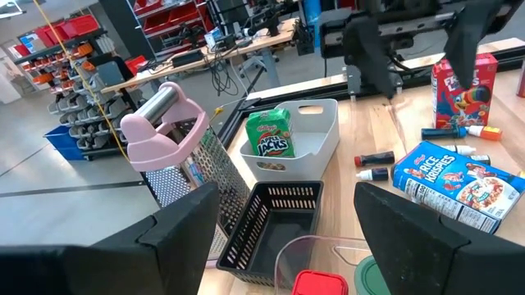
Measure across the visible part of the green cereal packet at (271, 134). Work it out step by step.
True size ~ 7.5 cm
Endpoints: (248, 137), (289, 132)
Size in pixels = sqrt((289 - 248)**2 + (137 - 132)**2) = 41 px
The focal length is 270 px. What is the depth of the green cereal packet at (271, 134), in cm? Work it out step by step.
Distance from the camera = focal length * true size / size in pixels = 270 * 7.5 / 41 = 49.4 cm
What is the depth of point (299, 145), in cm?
58.7
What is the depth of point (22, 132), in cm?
453.9
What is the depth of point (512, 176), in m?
0.31
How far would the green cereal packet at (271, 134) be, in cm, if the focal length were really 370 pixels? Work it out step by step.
Distance from the camera = focal length * true size / size in pixels = 370 * 7.5 / 41 = 67.7 cm
